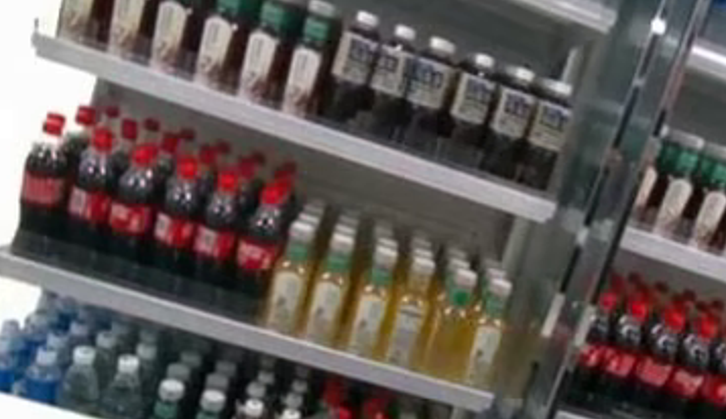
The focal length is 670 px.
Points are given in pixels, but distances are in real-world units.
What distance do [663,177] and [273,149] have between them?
776 millimetres

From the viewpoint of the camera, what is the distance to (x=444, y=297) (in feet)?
3.87

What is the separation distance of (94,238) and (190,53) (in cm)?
34.3

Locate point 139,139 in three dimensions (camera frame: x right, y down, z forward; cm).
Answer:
(-40.8, -12.6, 130.5)

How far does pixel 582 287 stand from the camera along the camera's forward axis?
104.1 cm

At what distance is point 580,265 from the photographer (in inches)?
40.88

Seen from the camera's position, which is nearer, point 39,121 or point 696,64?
point 696,64

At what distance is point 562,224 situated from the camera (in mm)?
1100

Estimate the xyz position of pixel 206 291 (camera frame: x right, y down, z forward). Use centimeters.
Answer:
(-26.3, 14.2, 117.2)

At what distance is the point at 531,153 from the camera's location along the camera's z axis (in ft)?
3.86

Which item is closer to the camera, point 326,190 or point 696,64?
point 696,64

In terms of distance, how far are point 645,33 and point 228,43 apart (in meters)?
0.66

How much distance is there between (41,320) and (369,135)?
711mm

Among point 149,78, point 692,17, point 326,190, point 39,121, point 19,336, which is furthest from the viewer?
point 39,121

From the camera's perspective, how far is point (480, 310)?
3.880 feet

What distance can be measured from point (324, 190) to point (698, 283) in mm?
877

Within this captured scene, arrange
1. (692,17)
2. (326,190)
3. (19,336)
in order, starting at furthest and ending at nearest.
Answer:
(326,190) > (19,336) > (692,17)

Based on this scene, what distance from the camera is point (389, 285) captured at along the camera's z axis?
1173mm

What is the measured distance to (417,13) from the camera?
4.610ft

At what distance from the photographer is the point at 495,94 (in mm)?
1163

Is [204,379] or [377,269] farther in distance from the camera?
[204,379]

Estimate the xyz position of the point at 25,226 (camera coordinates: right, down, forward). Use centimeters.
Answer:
(-54.8, 3.2, 116.3)

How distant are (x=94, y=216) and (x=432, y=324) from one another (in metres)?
0.59
